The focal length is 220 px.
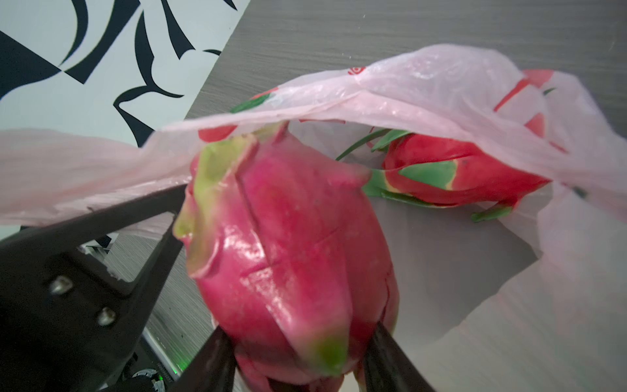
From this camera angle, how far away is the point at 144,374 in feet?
0.992

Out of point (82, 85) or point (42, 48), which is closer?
point (42, 48)

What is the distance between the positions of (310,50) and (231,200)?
38.6 centimetres

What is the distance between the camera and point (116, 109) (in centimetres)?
40.9

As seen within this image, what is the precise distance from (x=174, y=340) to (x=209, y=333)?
0.203ft

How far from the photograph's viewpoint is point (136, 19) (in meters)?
0.388

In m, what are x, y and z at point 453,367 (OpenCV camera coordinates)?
(0.134, 0.141, 0.194)

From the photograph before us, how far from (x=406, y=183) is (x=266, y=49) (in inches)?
15.31

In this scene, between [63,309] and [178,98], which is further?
[178,98]

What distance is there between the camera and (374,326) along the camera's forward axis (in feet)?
0.258

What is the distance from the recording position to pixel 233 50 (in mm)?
456

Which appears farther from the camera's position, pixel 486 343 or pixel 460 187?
pixel 486 343

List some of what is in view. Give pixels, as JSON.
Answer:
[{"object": "plastic bag", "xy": [424, 84]}]

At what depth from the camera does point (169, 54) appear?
444 mm

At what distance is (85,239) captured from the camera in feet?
0.318

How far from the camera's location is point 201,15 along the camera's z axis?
45.7 centimetres

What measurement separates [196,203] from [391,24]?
1.262 ft

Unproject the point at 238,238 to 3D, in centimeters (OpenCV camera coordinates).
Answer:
(-1.8, 1.1, 6.2)
